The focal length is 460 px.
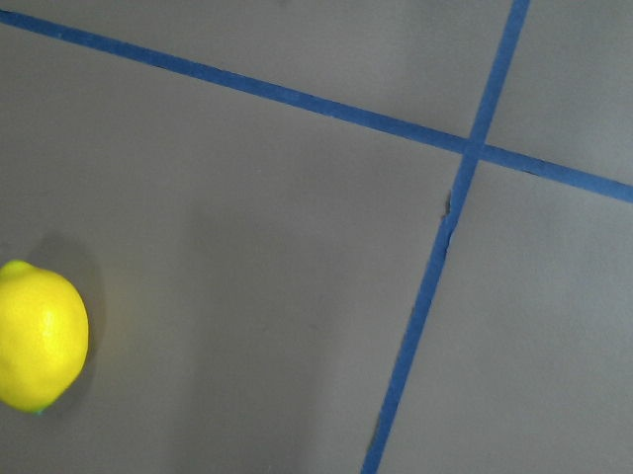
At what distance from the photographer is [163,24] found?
299 millimetres

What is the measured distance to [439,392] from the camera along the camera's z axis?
0.923 ft

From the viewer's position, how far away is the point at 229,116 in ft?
0.967

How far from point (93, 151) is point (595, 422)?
35.9 cm

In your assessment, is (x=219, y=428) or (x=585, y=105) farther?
(x=219, y=428)

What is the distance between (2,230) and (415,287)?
28.1 centimetres

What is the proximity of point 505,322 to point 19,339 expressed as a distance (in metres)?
0.278

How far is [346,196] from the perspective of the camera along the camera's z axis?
0.941 ft

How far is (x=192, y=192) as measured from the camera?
0.977 ft

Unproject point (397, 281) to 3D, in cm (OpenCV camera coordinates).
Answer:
(4.9, 2.9, 28.4)

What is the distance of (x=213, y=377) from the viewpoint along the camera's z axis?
11.68 inches

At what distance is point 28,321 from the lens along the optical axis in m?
0.251

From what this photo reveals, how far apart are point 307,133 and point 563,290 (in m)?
0.183

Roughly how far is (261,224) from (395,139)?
0.326 feet

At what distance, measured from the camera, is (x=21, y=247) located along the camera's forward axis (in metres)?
0.311

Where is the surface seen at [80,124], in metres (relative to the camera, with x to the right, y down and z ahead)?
(-0.159, -0.074, 0.306)

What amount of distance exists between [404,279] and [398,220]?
0.121 feet

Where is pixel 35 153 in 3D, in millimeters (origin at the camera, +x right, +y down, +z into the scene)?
(-192, -56, 310)

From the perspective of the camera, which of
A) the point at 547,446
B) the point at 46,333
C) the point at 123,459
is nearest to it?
the point at 46,333

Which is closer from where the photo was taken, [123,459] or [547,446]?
[547,446]

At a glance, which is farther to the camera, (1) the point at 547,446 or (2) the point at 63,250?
(2) the point at 63,250

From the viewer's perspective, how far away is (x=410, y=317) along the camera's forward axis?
283mm

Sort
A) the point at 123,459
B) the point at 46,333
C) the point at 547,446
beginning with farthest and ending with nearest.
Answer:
the point at 123,459 → the point at 547,446 → the point at 46,333
